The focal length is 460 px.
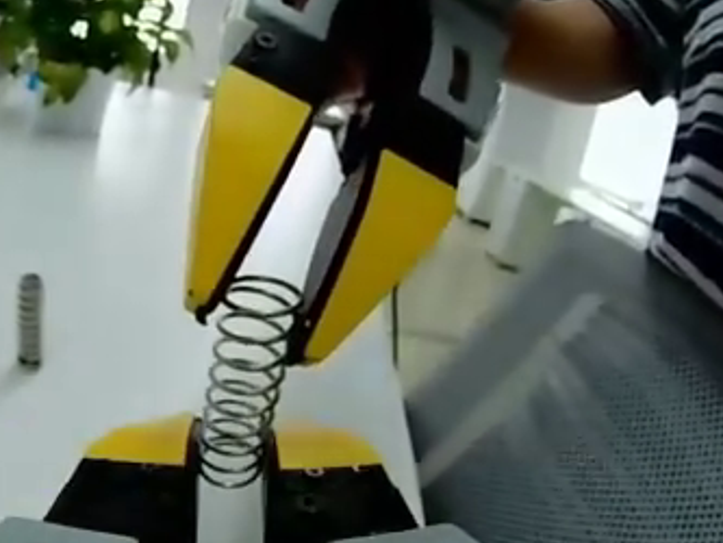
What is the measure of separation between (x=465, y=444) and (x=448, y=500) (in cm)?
3.9

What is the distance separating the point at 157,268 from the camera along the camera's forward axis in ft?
1.184

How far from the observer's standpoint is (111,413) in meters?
0.205

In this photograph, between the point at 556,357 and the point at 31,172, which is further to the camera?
the point at 31,172

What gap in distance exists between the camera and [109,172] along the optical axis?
0.539m

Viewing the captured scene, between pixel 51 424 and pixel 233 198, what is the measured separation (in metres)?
0.184

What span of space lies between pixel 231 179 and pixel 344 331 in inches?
1.36

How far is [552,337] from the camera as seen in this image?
0.277 meters

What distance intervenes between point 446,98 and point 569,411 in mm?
219

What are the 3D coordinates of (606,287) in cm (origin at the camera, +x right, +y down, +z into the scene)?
(15.3, 1.5, 25.6)

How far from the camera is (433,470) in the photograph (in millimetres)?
293

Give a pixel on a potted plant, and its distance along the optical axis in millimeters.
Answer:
[74, 24], 566 millimeters

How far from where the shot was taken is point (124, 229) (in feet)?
1.327

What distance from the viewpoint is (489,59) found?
0.129 metres

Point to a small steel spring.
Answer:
(246, 368)

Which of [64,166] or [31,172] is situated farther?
[64,166]

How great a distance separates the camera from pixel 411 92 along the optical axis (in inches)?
4.28

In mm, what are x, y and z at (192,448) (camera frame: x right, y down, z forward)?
(-33, 38, 87)

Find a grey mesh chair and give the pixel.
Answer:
[595,468]

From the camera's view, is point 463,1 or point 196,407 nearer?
point 463,1
